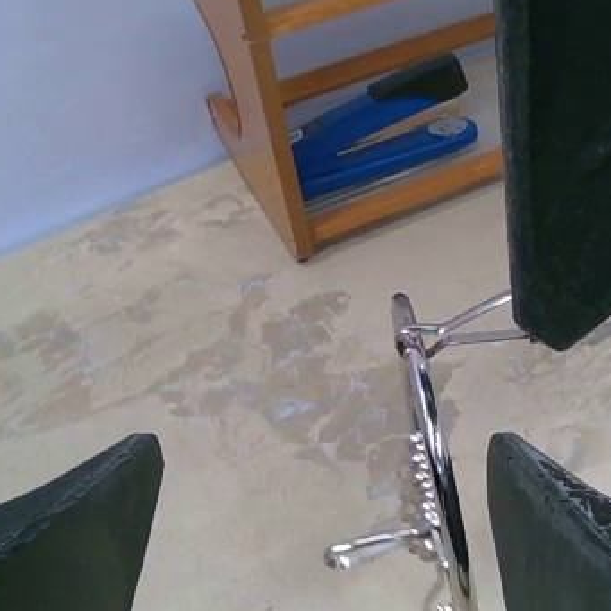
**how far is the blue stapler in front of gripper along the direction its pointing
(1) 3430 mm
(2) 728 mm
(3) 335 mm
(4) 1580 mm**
3

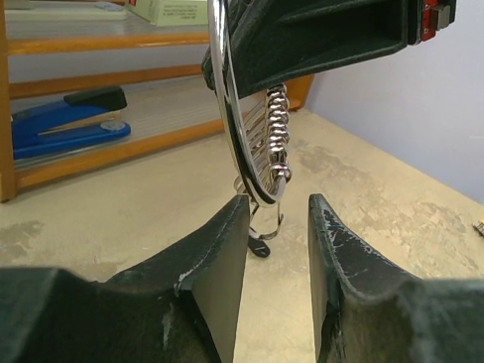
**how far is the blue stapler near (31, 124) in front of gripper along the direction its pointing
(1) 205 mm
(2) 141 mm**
1

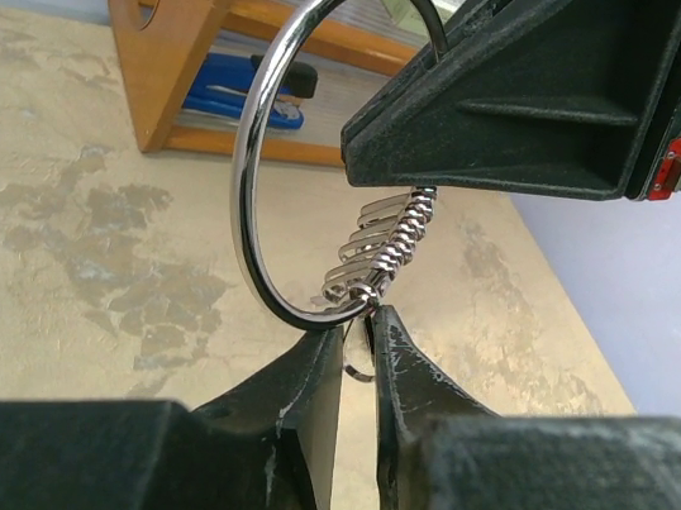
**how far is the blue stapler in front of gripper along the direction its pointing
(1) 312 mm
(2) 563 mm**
1

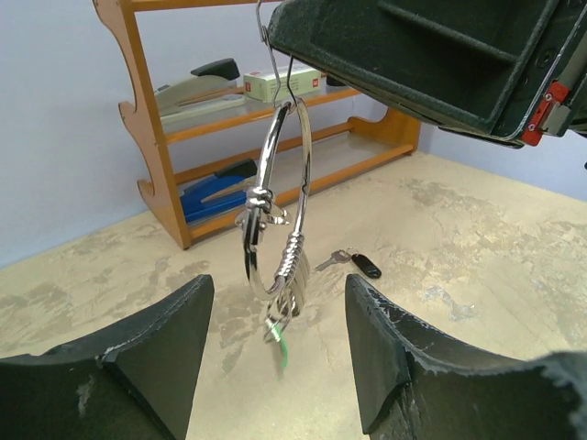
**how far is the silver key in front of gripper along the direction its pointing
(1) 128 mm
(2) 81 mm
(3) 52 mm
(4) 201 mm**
4

